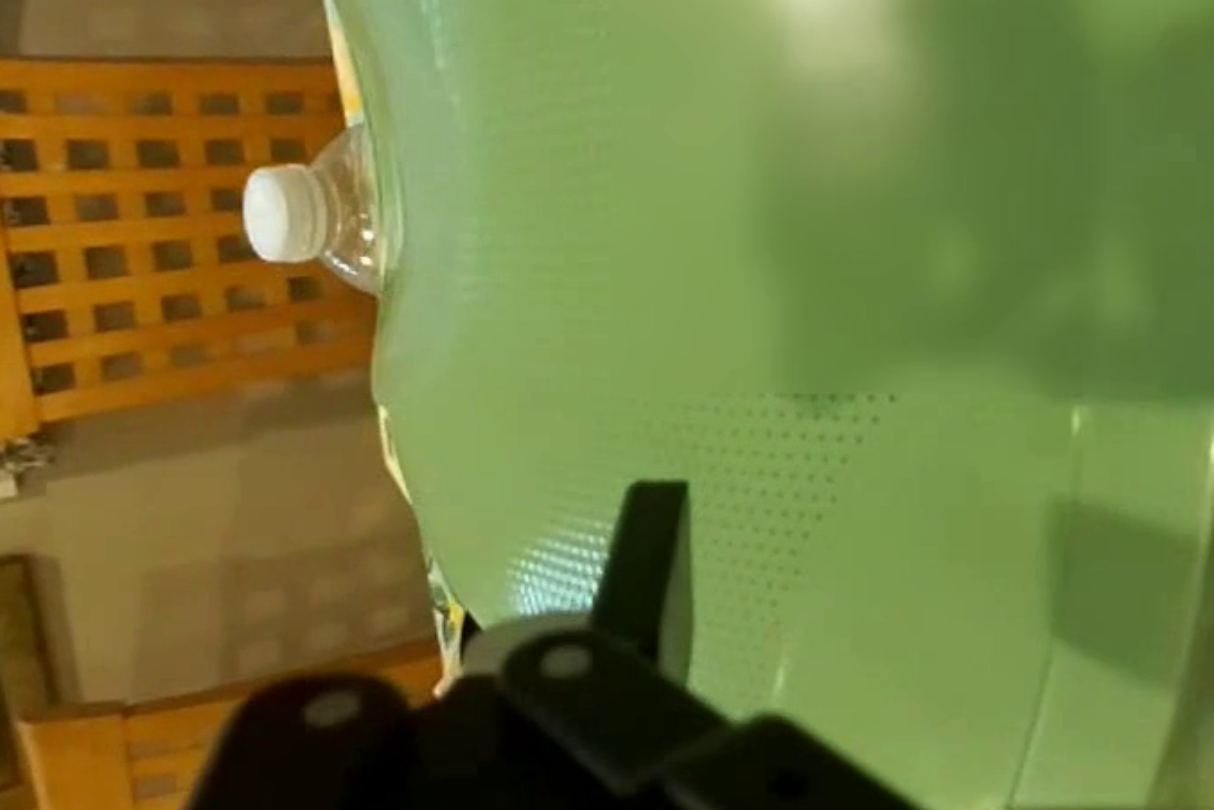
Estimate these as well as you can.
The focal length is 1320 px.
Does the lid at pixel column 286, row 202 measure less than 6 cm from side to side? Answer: Yes.
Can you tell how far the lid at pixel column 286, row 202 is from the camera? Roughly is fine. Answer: 39 cm.
